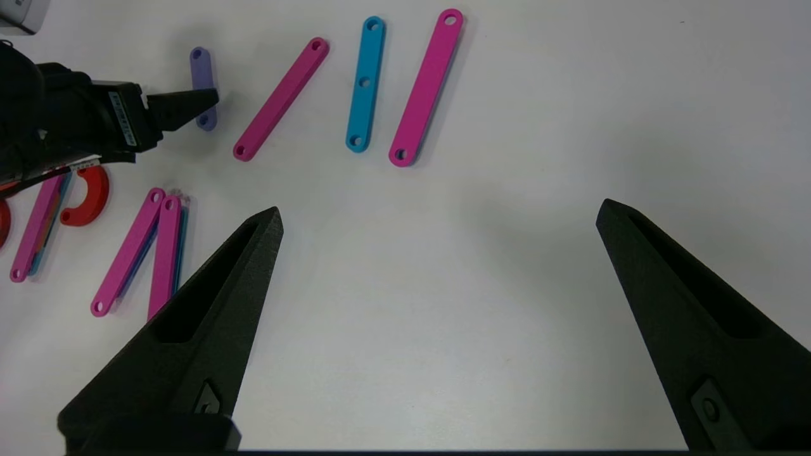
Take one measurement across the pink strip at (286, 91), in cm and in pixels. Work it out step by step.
True size ≈ 12.8 cm
Edges: (237, 159), (324, 40)
Apparent size = √((324 − 237)² + (159 − 40)²) = 147 px
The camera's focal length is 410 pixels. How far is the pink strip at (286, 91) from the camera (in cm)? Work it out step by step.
Distance = focal length × true size / apparent size = 410 × 12.8 / 147 = 35.7 cm
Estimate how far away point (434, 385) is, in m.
0.286
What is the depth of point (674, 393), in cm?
8.9
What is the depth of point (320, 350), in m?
0.315
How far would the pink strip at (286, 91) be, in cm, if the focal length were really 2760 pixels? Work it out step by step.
Distance = focal length × true size / apparent size = 2760 × 12.8 / 147 = 240.3 cm
